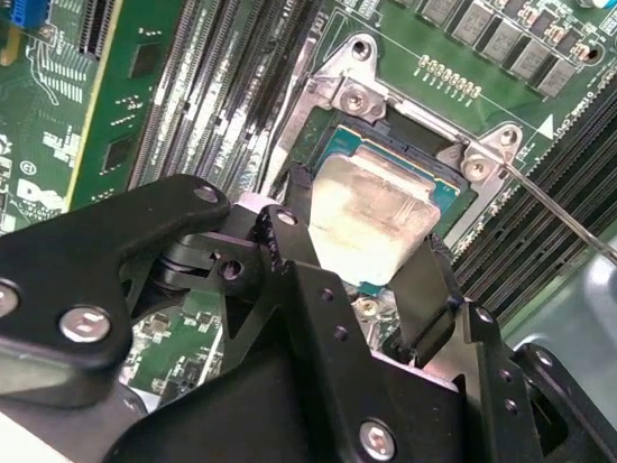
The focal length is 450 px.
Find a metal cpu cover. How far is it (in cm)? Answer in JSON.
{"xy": [375, 210], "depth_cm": 14.3}
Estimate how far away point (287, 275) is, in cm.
9.0
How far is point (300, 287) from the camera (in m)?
0.084
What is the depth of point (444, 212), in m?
0.160
